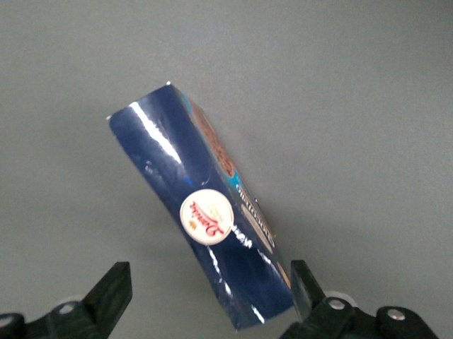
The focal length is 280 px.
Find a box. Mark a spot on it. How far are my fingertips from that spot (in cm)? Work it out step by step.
Where the fingertips would meet: at (208, 261), depth ≈ 16.3 cm
Box: at (205, 211), depth ≈ 16.0 cm
Ahead = object depth - fingertip depth = 16.0 - 16.3 = -0.3 cm
Right of the fingertips ≈ -0.1 cm
Down from the fingertips ≈ -3.0 cm
Total distance = sqrt(ahead^2 + right^2 + down^2) = sqrt((-0.3)^2 + (-0.1)^2 + (-3.0)^2) = 3.0 cm
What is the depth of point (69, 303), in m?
0.11
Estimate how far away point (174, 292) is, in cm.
29.1
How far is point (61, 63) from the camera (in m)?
0.26
